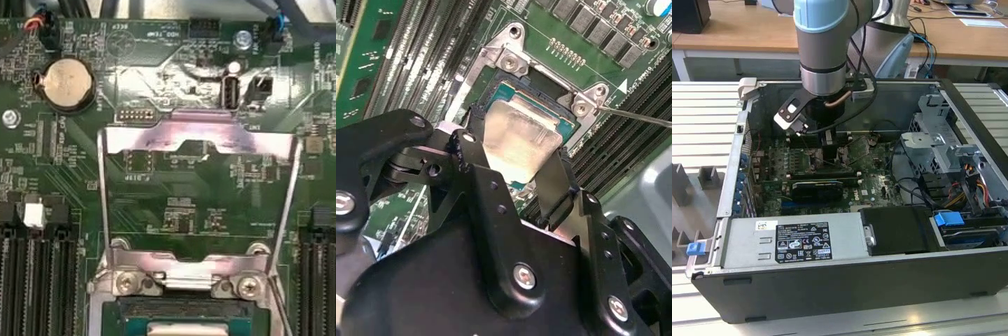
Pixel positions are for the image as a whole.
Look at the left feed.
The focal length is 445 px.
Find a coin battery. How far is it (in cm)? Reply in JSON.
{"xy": [63, 85], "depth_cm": 17.6}
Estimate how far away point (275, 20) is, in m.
0.17
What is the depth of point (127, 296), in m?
0.17
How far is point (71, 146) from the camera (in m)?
0.18
